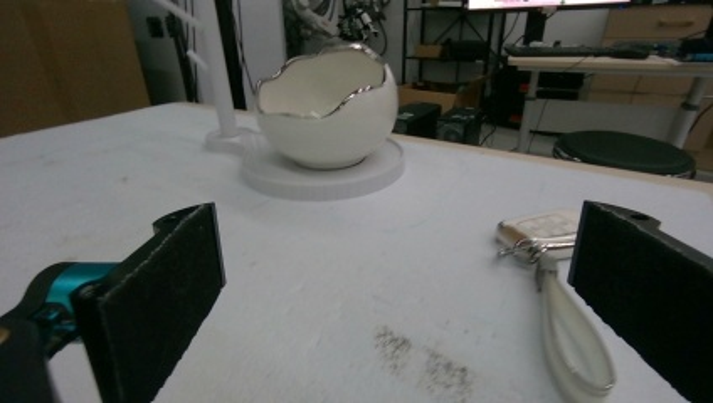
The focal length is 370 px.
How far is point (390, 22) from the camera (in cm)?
308.2
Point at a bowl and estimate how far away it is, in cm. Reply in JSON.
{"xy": [328, 99], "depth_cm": 38.7}
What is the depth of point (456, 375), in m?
0.16
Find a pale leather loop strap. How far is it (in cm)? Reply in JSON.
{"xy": [577, 356], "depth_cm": 16.8}
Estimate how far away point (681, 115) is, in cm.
146.8
